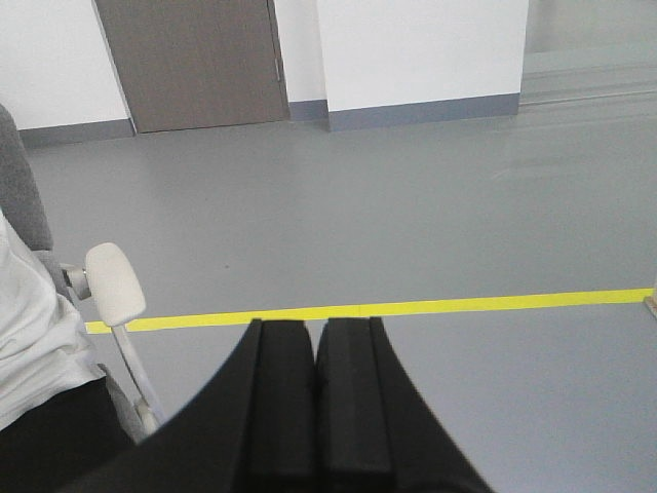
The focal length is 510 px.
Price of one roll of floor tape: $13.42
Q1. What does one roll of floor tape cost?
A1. One roll of floor tape costs $13.42.

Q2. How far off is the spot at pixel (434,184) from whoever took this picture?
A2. 2.08 metres

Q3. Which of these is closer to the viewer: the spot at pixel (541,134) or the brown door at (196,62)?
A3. The spot at pixel (541,134)

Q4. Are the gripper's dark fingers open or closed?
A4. The gripper looks closed, with its two fingers side by side and almost touching.

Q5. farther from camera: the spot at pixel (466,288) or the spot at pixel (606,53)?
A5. The spot at pixel (606,53)

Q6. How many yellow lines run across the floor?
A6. There is one yellow line on the floor.

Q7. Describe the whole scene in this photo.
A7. A dark gripper points out over a mostly empty grey floor crossed by a yellow line. At the back are white walls with grey baseboards and a brown door. On the left, part of a person in a white top and dark bottoms is visible next to a grey seat with a pale armrest.

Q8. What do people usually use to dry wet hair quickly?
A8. A hair dryer

